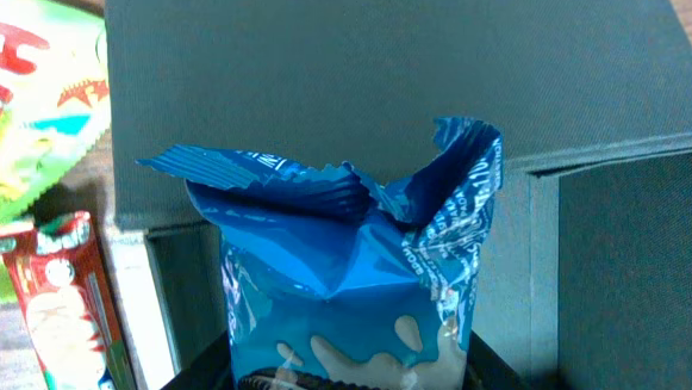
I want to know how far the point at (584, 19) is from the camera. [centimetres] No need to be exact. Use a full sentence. The depth of the point at (584, 19) is 15 cm.
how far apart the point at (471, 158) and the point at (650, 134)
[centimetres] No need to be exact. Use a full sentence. The Euclidean distance from the point at (471, 158) to the point at (650, 134) measures 12 cm.
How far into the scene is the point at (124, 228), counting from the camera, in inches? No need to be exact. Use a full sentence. Looking through the camera, the point at (124, 228) is about 4 in away.
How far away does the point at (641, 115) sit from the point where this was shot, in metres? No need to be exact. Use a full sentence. The point at (641, 115) appears at a camera distance of 0.14 m.
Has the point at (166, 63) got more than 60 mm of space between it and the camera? Yep.
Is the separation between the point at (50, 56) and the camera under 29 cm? Yep.
